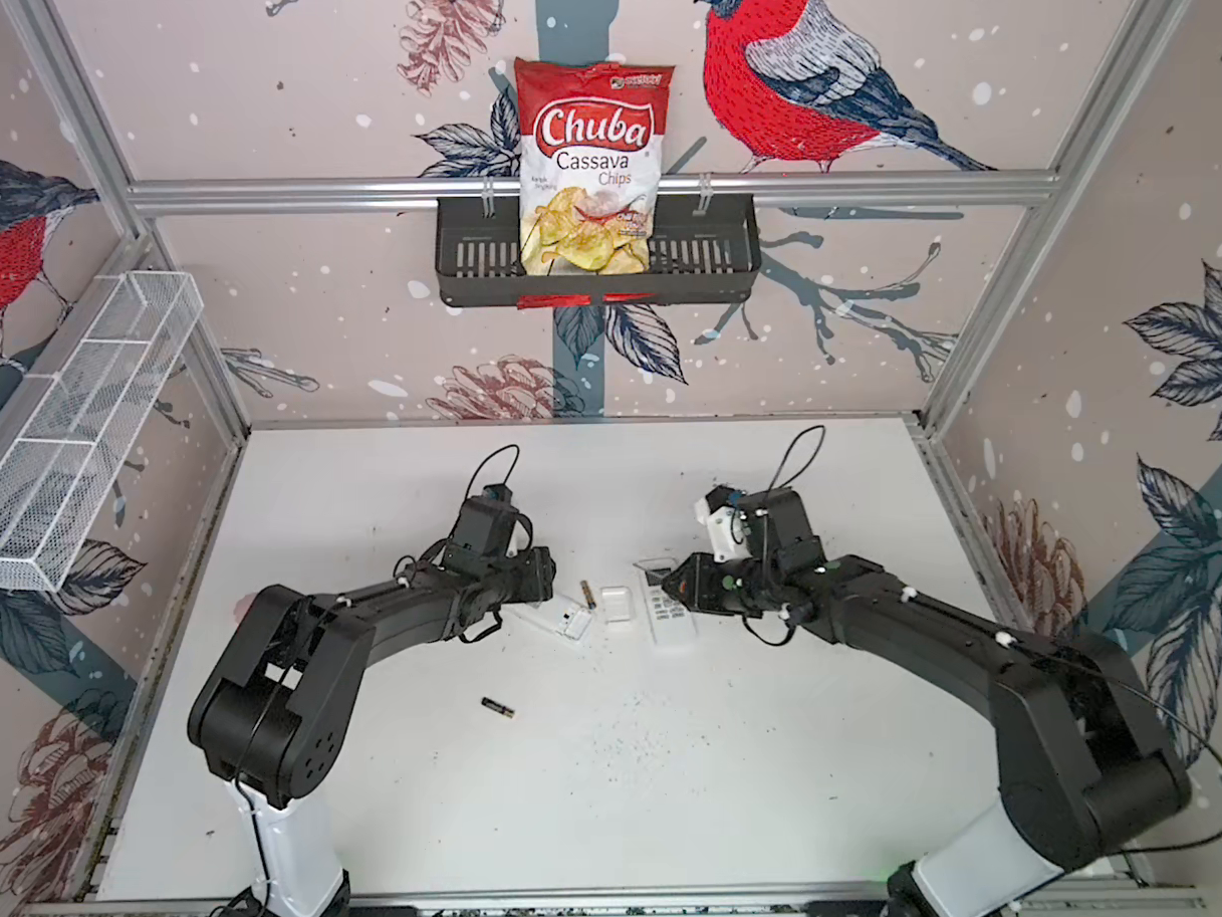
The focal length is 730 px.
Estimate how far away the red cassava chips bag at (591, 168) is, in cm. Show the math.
Real span ≈ 16.6 cm
Opposite edges: (521, 168), (661, 168)
Span in pixels = 661 − 521 = 140 px
Distance = focal length × real span / span in pixels = 730 × 16.6 / 140 = 86.6 cm
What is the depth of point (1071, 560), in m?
0.95
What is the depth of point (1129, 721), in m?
0.47
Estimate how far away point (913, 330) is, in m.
1.15
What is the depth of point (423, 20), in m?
0.83
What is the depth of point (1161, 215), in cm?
77.2
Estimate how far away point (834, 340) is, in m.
1.17
